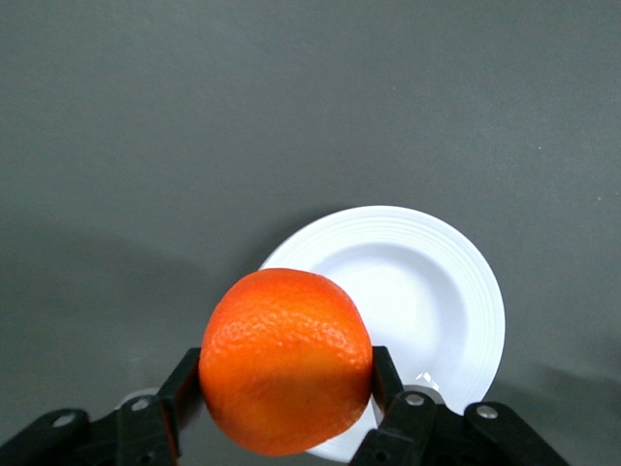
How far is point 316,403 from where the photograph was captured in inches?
5.08

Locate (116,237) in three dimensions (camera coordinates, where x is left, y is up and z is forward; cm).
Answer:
(16.0, 0.0, 30.5)

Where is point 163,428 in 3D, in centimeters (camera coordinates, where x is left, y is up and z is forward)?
(3.9, -5.0, 9.7)

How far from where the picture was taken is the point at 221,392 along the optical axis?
0.429 ft

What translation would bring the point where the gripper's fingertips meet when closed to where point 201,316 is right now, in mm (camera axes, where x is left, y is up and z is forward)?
(86, -6, 157)

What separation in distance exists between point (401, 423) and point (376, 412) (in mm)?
40

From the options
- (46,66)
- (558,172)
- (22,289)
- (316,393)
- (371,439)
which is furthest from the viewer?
(558,172)

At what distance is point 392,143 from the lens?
0.311 metres

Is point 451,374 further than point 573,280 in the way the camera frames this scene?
No

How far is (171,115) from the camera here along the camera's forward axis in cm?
29.4

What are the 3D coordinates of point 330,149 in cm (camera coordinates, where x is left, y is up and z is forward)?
(-1.4, 7.1, 30.8)

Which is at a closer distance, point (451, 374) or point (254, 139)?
point (254, 139)

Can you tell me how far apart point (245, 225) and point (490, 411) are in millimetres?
241

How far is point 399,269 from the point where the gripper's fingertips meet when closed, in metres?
0.175

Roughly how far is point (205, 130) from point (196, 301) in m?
0.141

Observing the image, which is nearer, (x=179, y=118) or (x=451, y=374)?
(x=179, y=118)

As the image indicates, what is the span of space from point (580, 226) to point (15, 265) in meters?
0.485

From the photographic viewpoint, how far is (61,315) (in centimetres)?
31.1

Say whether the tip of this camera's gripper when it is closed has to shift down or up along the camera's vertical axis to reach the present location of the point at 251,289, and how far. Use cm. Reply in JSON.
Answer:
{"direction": "up", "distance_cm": 4.2}

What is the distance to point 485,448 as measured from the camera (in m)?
0.094

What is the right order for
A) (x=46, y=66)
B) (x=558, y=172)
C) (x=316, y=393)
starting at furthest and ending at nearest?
1. (x=558, y=172)
2. (x=46, y=66)
3. (x=316, y=393)

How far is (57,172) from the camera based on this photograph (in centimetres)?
29.3

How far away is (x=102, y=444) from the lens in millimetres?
103

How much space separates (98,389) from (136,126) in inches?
8.92

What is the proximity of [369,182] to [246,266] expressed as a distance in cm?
12.5

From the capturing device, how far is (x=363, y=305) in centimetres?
31.9

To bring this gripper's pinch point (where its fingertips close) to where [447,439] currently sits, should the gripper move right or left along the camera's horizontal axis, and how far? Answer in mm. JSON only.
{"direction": "right", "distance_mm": 47}
